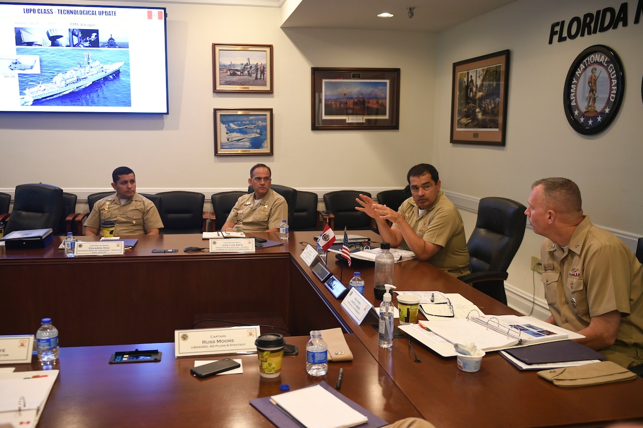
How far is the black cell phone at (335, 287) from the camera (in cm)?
221.5
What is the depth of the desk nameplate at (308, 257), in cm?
275.6
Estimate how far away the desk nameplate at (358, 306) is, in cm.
190.7
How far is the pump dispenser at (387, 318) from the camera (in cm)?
165.7
